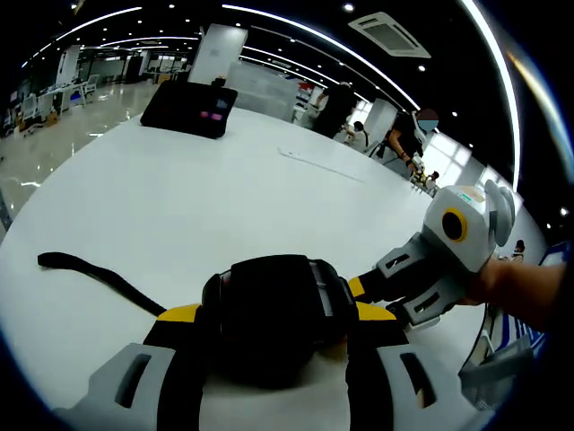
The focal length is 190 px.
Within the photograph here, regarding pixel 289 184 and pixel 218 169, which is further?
pixel 289 184

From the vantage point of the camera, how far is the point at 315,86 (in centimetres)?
546.6

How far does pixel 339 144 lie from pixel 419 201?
0.588m

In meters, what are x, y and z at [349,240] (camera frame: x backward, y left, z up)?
(-0.278, -0.104, -0.035)

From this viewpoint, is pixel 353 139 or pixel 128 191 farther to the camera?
pixel 353 139

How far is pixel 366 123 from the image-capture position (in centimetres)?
534.9

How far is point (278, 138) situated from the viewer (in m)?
0.589

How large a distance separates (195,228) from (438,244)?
240 millimetres

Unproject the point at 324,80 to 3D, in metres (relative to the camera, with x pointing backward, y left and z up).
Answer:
(-5.169, -1.458, 4.720)

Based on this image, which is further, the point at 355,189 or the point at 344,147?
the point at 344,147

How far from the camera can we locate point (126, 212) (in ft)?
0.527

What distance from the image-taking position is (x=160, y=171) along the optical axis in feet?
0.786

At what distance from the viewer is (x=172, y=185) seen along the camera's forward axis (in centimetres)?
22.5

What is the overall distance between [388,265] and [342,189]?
302 millimetres

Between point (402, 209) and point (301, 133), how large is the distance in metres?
0.567

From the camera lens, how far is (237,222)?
0.221 metres

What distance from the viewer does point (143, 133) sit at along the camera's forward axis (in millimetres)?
312

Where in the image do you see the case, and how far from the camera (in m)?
[273, 306], 0.068 m
